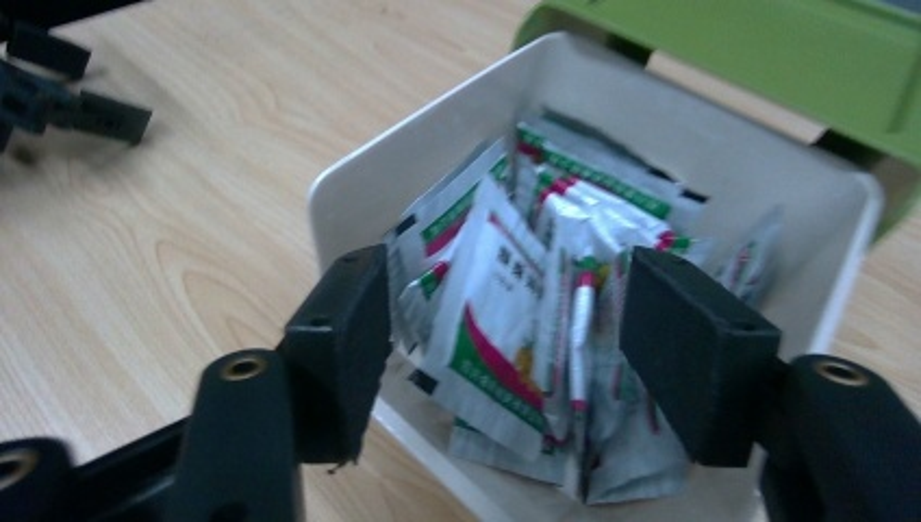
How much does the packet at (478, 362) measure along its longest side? 8.3 centimetres
